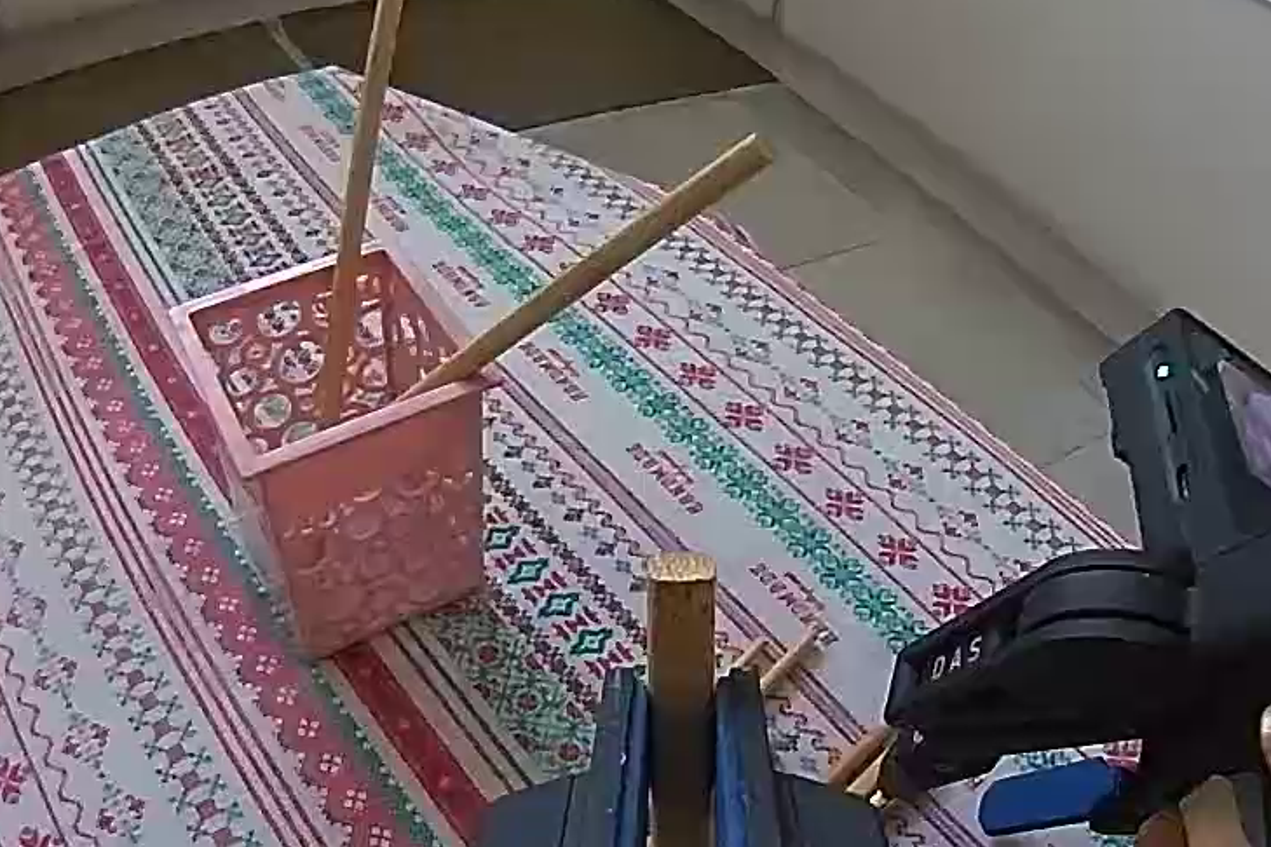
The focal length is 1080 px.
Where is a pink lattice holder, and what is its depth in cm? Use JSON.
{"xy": [363, 509], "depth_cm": 29.7}
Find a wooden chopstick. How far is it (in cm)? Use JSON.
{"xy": [741, 155], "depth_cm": 23.0}
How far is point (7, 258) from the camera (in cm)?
44.1
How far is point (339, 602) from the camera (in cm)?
32.0
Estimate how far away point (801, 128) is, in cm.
116.1
